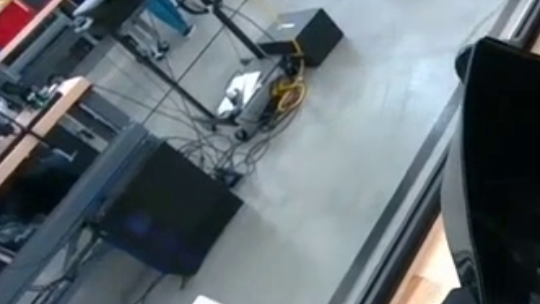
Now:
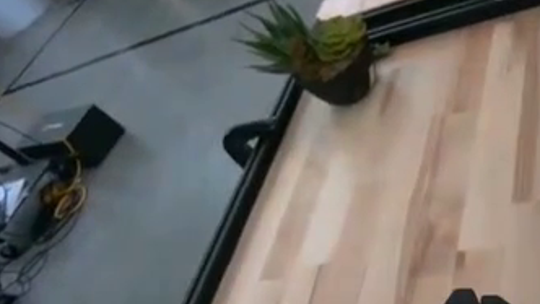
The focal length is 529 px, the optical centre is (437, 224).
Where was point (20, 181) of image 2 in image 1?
[256, 73]
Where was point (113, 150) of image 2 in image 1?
[331, 53]
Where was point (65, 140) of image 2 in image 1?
[294, 40]
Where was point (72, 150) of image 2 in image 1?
[298, 50]
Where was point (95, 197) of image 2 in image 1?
[311, 96]
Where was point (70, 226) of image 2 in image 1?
[289, 120]
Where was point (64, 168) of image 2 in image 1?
[291, 65]
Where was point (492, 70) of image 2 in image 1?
out of view
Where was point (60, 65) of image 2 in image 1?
out of view
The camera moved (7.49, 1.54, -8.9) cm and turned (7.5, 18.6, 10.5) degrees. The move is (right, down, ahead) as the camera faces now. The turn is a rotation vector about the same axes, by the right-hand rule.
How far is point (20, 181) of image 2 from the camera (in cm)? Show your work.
Match in image 1: (256, 73)
Lens distortion: too large to triangulate
Depth: about 285.4 cm
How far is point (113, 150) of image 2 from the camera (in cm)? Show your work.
Match in image 1: (331, 53)
Lens distortion: small
Corrected for the turn = (331, 53) rotated by (-7.5, -18.6, -10.5) degrees = (112, 150)
Parallax in x = 112 - 113 = -1 px, too small to triangulate
Depth: about 297.4 cm
